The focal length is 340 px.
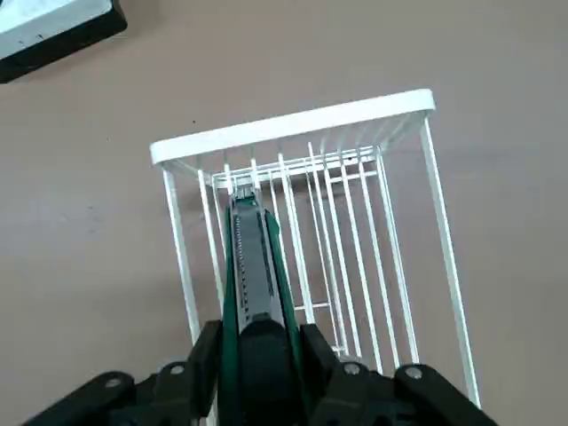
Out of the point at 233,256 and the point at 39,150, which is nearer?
the point at 233,256

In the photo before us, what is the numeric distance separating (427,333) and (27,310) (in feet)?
1.483

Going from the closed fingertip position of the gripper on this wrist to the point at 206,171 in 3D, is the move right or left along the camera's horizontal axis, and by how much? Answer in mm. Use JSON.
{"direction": "left", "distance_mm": 80}

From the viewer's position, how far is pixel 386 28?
0.383 m

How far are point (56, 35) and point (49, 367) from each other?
0.369 m

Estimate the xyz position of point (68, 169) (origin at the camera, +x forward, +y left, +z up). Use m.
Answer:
(0.395, 0.251, 0.052)

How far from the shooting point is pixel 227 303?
14.5 cm

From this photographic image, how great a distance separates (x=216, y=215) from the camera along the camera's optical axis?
38.0 cm

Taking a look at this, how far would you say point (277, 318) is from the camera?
5.14 inches

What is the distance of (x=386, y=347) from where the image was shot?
14.66 inches

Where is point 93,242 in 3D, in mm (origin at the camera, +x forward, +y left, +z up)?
(392, 220, -32)

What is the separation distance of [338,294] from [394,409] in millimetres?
284

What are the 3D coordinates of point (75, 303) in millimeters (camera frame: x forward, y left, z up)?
(391, 240, -101)

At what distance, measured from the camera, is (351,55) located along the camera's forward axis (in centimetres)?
38.4

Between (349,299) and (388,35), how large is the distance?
0.974 feet

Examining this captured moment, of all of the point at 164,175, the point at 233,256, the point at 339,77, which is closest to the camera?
the point at 233,256

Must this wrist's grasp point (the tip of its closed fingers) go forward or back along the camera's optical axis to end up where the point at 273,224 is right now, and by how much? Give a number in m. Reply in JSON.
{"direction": "forward", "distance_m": 0.032}

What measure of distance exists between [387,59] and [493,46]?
11.7 cm

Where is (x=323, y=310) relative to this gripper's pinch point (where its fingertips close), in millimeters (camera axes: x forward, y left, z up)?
(219, -50, -50)

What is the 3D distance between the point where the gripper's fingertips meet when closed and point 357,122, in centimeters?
13.2

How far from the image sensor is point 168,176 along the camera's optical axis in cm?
22.8

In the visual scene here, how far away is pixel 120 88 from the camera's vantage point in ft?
1.298

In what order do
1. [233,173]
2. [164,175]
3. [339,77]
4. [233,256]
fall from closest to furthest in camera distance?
[233,256] → [164,175] → [233,173] → [339,77]

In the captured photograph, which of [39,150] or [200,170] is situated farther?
[39,150]

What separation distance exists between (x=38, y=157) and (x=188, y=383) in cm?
40.9

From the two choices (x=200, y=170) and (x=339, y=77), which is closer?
(x=200, y=170)

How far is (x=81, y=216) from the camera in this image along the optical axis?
1.290ft
